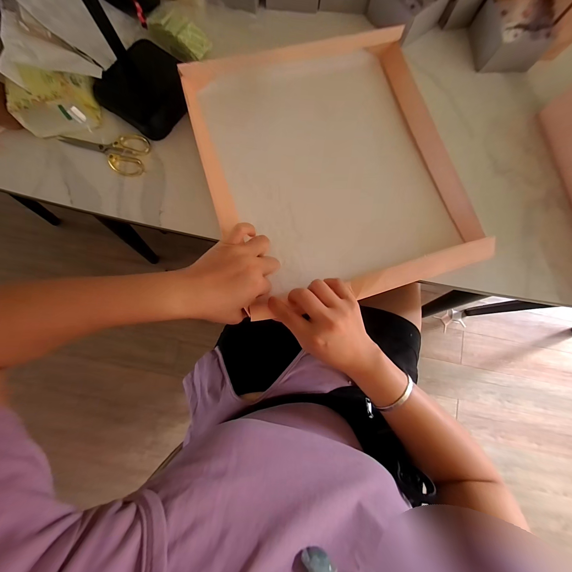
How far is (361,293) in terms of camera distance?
31.2cm

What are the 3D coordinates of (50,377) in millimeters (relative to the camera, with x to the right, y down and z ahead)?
(-861, 333, 898)

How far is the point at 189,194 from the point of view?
38.3 cm

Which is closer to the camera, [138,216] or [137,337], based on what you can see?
[138,216]

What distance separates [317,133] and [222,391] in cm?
45.2

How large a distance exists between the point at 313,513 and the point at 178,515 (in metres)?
0.105

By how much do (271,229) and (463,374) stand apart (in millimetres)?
1074

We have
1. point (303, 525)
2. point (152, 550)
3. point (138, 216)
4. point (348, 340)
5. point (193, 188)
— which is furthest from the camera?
point (193, 188)

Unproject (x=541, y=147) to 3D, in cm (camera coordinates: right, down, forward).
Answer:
(39.9, -21.6, 38.3)

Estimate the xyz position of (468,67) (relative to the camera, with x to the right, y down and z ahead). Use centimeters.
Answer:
(30.1, -35.9, 40.4)

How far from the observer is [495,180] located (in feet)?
1.236

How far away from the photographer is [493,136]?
0.384m

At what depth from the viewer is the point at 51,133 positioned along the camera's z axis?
35.3 cm

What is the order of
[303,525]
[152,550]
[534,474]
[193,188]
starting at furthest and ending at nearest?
1. [534,474]
2. [193,188]
3. [303,525]
4. [152,550]

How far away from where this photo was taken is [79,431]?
3.114 feet

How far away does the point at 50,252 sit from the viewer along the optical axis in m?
1.182

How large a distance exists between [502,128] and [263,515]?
0.589 meters

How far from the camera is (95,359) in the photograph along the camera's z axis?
101.0 cm

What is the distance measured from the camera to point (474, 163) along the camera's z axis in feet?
1.270

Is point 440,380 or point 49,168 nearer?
point 49,168

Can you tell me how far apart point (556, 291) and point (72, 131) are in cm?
72.3

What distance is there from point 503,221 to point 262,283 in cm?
37.9

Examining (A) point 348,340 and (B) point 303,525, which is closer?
(B) point 303,525
